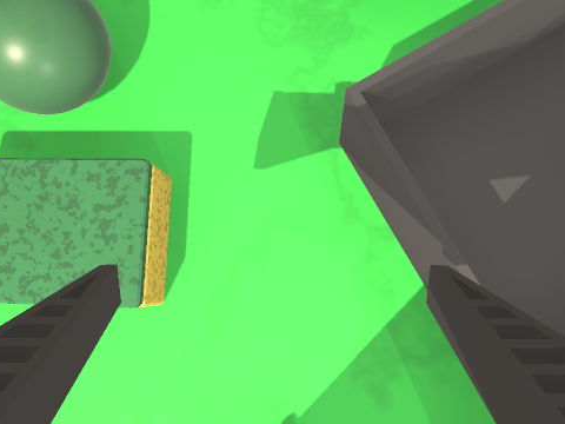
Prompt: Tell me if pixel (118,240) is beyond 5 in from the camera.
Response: Yes.

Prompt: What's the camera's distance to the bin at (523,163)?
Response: Around 9.5 in.

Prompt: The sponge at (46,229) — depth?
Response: Around 8.6 in.

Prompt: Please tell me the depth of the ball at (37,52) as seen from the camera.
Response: Around 8.2 in.

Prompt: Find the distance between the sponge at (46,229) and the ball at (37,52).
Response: Around 3.1 in.

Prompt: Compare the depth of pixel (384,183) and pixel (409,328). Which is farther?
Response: Pixel (409,328).

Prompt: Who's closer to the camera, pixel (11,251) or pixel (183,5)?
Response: Pixel (11,251).

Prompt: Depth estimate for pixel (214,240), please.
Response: Around 9.8 in.

